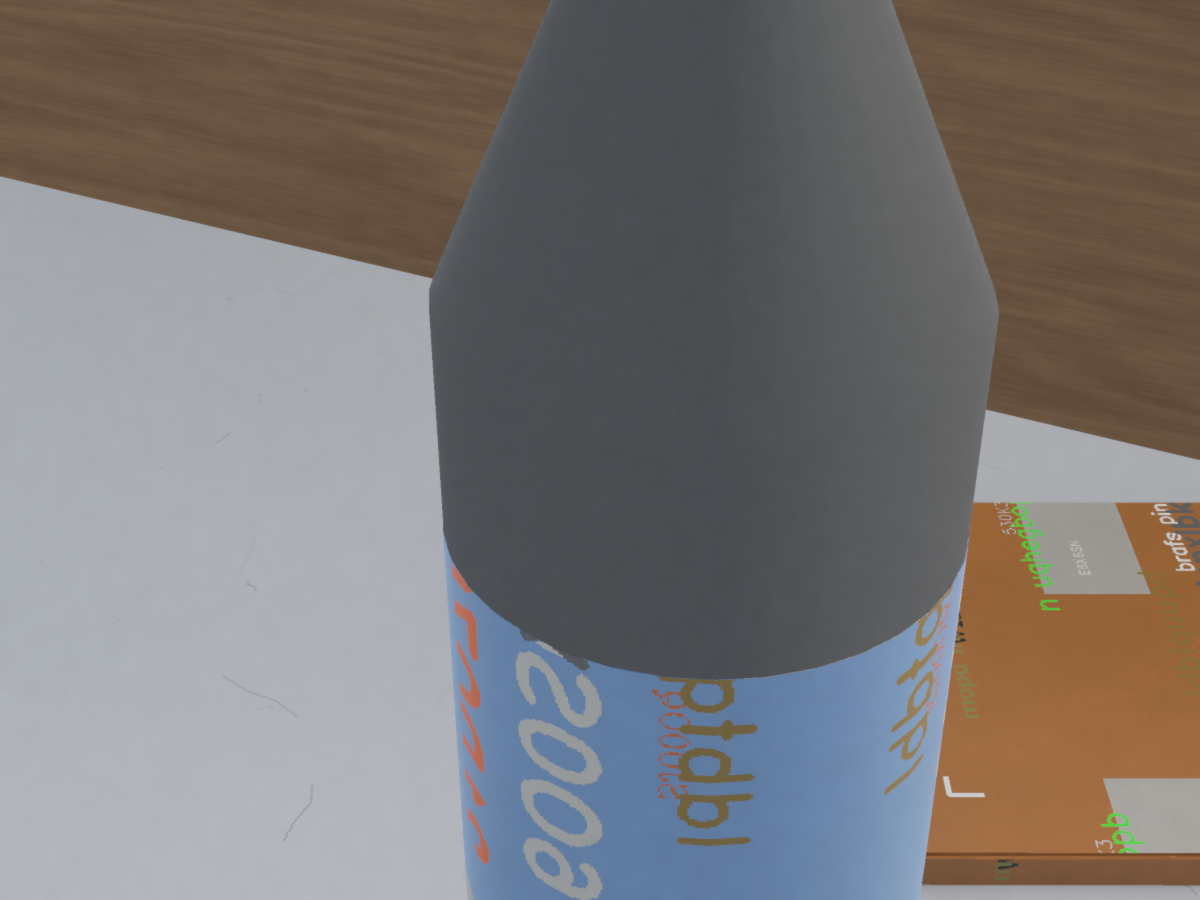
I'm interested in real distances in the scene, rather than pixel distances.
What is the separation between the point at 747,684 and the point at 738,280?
5.5 centimetres

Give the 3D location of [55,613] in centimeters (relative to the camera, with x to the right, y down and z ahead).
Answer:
(-14.5, 4.3, 48.0)

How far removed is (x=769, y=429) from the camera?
21.1 cm

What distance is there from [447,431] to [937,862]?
0.205 m

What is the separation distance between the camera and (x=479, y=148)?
974 mm

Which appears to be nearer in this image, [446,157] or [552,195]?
[552,195]

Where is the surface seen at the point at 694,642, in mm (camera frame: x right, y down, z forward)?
(12, 24, 228)

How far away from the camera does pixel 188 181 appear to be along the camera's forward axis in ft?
3.545

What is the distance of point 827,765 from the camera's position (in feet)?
0.801

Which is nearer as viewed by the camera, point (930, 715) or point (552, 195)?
point (552, 195)

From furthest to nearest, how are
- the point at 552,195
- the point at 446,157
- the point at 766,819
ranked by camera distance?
1. the point at 446,157
2. the point at 766,819
3. the point at 552,195

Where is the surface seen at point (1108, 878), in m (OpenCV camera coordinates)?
(0.112, 0.095, 0.398)

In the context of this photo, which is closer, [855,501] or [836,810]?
[855,501]

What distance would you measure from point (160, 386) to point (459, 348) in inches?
14.51

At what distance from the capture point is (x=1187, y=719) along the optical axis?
1.412 feet

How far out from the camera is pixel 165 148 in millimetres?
1075

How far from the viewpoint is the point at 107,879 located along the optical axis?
0.402 metres

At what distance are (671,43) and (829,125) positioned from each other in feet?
0.067

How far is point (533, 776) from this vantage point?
0.830 feet

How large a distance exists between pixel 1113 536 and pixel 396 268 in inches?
24.53

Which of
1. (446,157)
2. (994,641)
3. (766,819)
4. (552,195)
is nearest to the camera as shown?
(552,195)

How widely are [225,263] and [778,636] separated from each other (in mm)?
452

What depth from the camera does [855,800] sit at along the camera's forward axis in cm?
25.1
